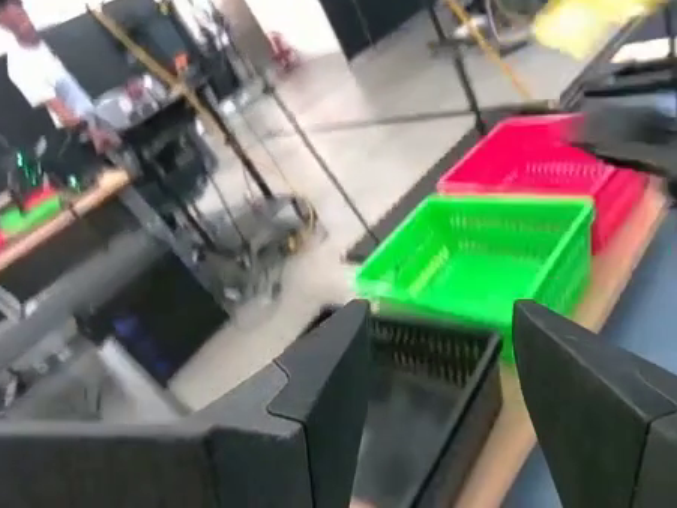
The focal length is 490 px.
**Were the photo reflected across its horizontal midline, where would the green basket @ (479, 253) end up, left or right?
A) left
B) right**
B

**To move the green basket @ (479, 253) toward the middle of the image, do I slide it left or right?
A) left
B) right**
A

